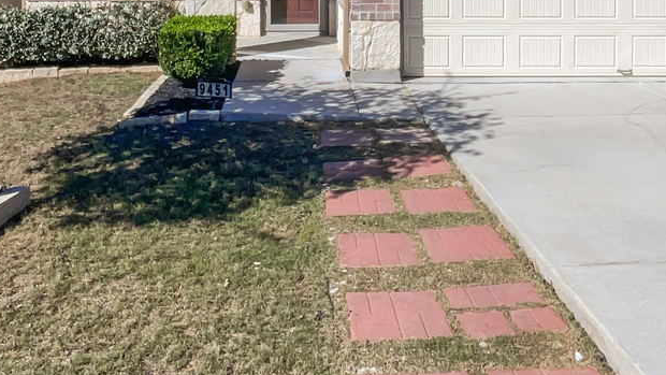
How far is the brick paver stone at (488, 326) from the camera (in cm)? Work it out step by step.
Edges: (460, 325), (509, 322)
Physical span ≈ 22.7 cm
Span in the image = √((509 - 460)² + (325 - 322)²) = 49 px
Focal length ≈ 790 px
Depth = focal length × physical span / span in the image = 790 × 22.7 / 49 = 366.0 cm
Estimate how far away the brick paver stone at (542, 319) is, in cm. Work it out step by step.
Edges: (510, 320), (562, 319)
Physical span ≈ 23.8 cm
Span in the image = √((562 - 510)² + (320 - 319)²) = 52 px
Depth = focal length × physical span / span in the image = 790 × 23.8 / 52 = 361.6 cm
